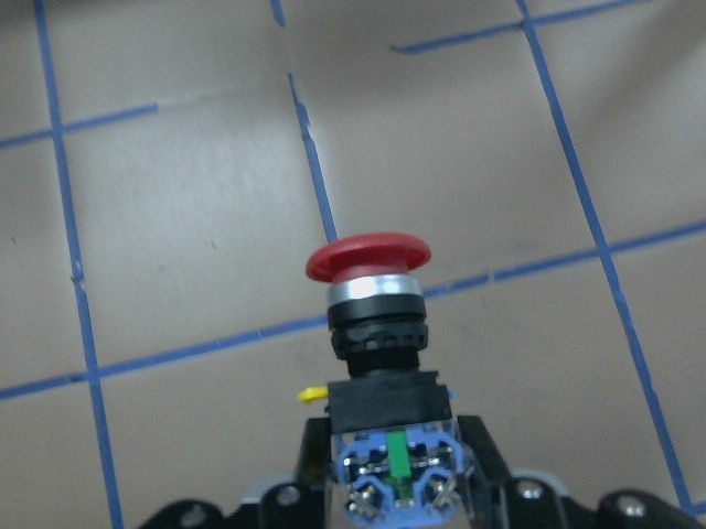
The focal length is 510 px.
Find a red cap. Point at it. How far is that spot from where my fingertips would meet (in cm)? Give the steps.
Where the fingertips would meet: at (393, 449), depth: about 16.0 cm
Red cap: at (373, 254), depth: about 15.8 cm
Forward = object depth - fingertip depth = 15.8 - 16.0 = -0.2 cm
Right of the fingertips: about -0.6 cm
Down from the fingertips: about -6.1 cm
Straight-line distance = sqrt(forward^2 + right^2 + down^2) = sqrt((-0.2)^2 + (-0.6)^2 + (-6.1)^2) = 6.1 cm
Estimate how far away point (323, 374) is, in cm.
45.9
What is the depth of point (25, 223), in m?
0.490
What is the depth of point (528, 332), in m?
0.460
